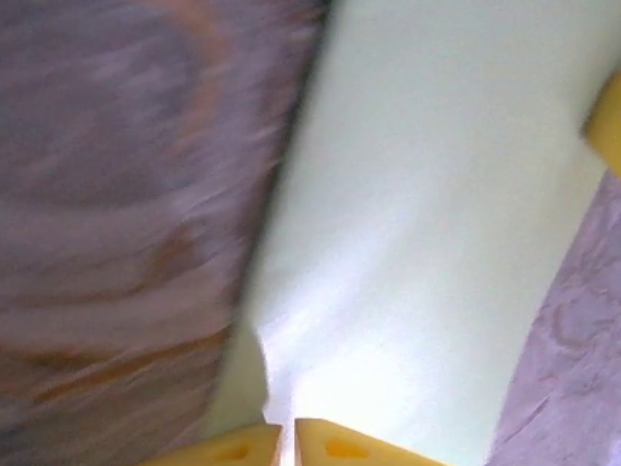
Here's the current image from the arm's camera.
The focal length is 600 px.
Depth estimate for point <371, 163>, please.
3.1 inches
Is point <561, 13> at less than 6 inches from the camera?
yes
Does point <532, 190> appear deeper in the image than point <540, 40>?
yes
Which one is more in the foreground, point <232, 127> or point <327, 379>?
point <232, 127>
Give the depth of point <302, 429> relative to the camera.
3.3 inches
Find the real distance, not the image one, between point <532, 190> and point <232, 127>.
2.9 inches
How far does point <302, 429> sit from point <371, 163>?
1.5 inches
